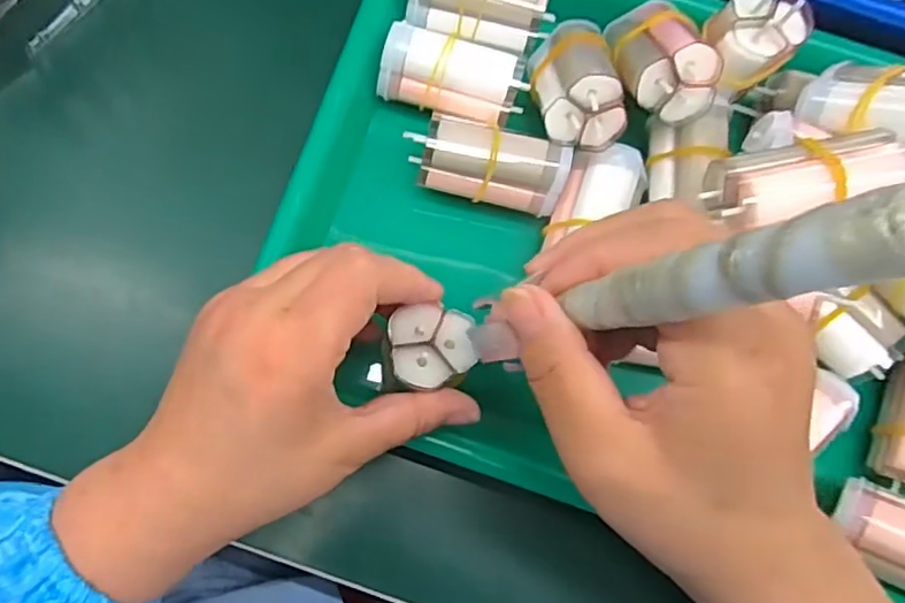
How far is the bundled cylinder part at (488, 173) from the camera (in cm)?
31.4
